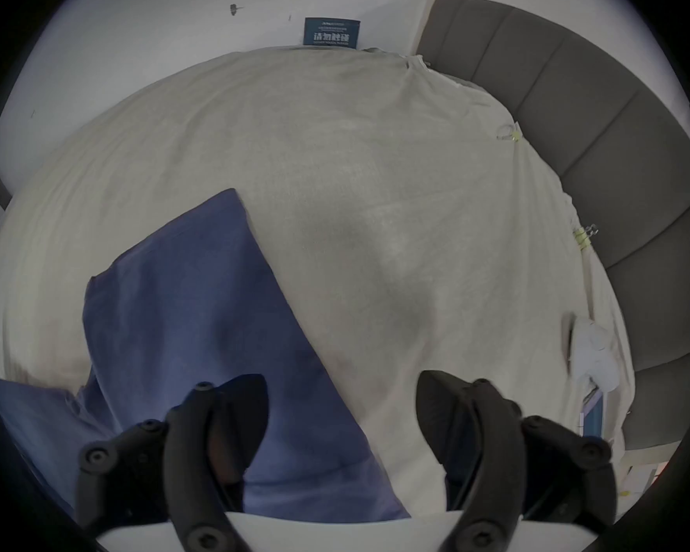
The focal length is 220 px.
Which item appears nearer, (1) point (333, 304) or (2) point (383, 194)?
(1) point (333, 304)

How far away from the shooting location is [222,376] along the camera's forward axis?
4.30 inches

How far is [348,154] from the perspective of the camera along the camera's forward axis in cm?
18.3

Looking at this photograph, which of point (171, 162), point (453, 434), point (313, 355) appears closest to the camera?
point (453, 434)

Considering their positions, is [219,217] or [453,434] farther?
[219,217]

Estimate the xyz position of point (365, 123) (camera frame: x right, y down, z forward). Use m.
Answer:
(0.023, -0.170, 0.209)

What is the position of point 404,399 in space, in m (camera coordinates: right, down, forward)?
(0.035, 0.072, 0.115)

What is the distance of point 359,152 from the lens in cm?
18.6

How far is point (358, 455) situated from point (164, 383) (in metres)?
0.12

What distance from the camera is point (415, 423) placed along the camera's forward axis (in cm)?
11.1

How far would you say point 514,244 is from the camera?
0.536ft

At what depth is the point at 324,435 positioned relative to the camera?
0.10 meters

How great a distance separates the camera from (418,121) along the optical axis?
0.23 m

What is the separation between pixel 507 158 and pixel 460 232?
0.618 feet

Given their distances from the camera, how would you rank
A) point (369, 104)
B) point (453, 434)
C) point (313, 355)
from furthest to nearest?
point (369, 104)
point (313, 355)
point (453, 434)

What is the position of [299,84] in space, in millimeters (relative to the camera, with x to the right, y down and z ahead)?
(-69, -289, 248)

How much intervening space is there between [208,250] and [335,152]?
0.14 metres

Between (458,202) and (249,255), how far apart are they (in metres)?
0.17

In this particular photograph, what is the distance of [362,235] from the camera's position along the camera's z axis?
152 mm

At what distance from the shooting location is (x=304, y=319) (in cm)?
12.8

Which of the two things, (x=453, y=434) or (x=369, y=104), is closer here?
(x=453, y=434)

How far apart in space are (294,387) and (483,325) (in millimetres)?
131

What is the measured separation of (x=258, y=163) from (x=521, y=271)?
0.25 m
